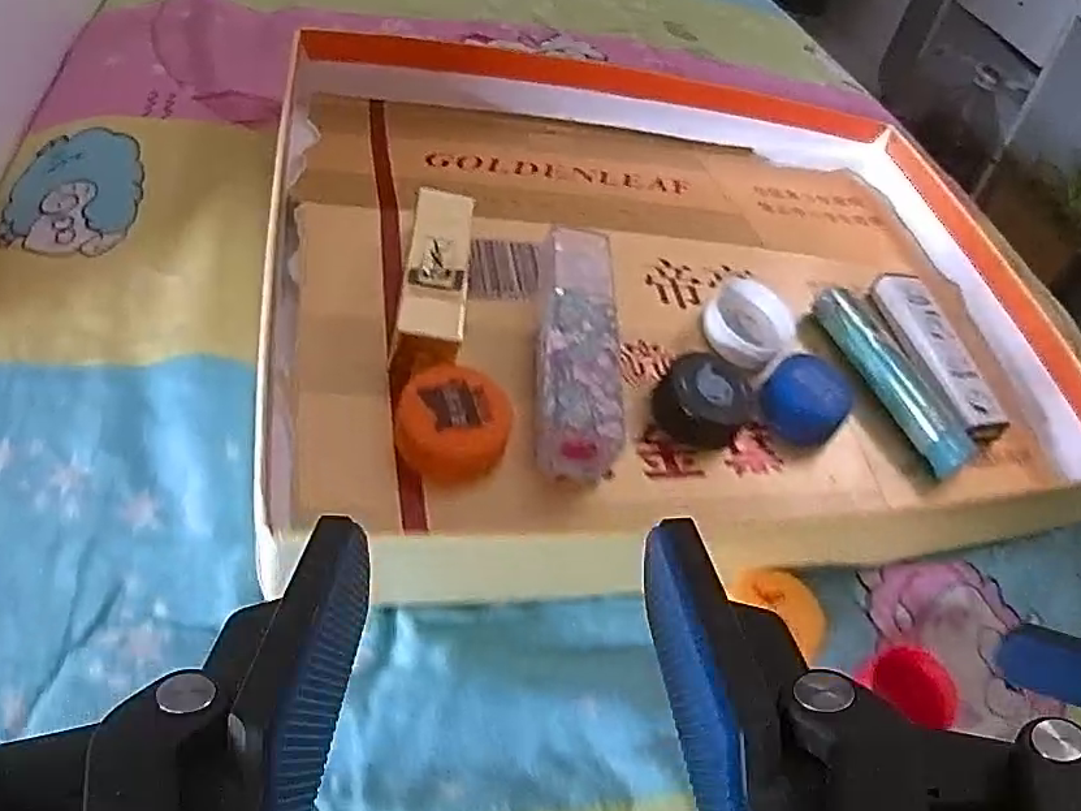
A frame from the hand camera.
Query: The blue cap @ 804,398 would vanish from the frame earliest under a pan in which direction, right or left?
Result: left
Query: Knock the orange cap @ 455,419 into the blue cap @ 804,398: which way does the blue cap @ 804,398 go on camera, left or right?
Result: right
